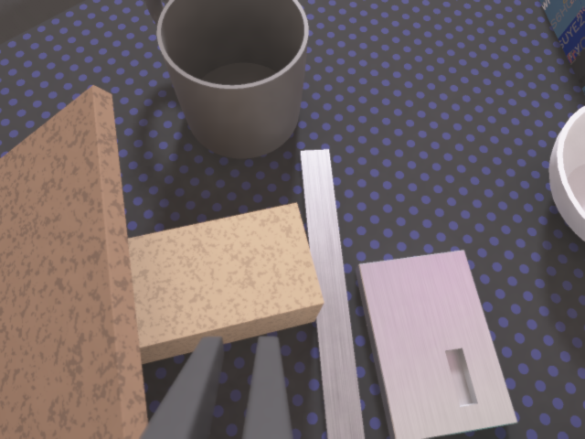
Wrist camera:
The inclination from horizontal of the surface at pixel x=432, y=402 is 0°.
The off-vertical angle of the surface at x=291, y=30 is 0°.
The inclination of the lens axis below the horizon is 68°.
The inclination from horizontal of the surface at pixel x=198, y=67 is 88°.
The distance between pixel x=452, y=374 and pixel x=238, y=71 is 23.0 centimeters.
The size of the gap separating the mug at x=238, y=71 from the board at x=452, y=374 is 9.2 centimeters.
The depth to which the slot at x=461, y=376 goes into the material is 0.7 centimeters.
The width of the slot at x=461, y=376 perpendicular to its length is 0.9 centimeters.
